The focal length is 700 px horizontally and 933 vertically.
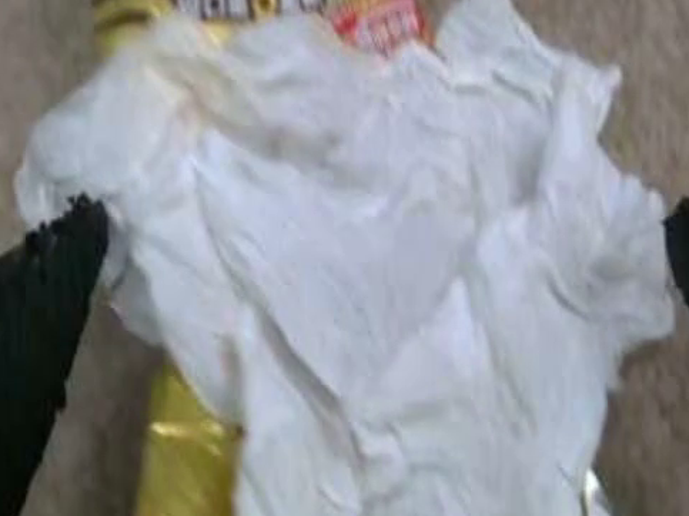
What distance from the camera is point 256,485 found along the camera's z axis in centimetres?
10.5

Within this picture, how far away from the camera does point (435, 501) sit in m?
0.105

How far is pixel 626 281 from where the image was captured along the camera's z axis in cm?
12.4

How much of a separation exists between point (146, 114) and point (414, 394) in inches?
2.44

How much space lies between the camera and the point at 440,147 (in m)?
0.133

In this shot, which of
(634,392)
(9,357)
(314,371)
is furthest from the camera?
(634,392)

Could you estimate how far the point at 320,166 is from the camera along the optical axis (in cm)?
13.1

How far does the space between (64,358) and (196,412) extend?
0.022 metres

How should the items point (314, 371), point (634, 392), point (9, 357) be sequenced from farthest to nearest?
point (634, 392), point (314, 371), point (9, 357)

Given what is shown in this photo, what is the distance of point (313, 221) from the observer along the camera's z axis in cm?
12.3

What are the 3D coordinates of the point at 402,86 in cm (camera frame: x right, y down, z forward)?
(1.2, -2.6, 14.0)

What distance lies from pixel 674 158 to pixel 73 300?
0.404 ft

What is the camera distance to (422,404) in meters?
0.110

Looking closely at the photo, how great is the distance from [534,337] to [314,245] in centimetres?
3.9

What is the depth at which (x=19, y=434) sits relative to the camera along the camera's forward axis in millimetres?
93

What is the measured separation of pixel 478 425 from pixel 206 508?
0.044m

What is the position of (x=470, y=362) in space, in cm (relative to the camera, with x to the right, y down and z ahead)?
(2.0, 1.3, 11.2)

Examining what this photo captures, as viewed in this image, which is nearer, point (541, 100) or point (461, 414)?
point (461, 414)

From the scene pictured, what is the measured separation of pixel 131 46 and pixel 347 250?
0.053 m

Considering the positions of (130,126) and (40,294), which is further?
(130,126)

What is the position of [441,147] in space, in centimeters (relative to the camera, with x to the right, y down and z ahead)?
(1.9, -1.6, 13.3)

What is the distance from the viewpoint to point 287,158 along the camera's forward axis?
130 mm

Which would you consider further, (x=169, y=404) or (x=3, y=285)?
(x=169, y=404)
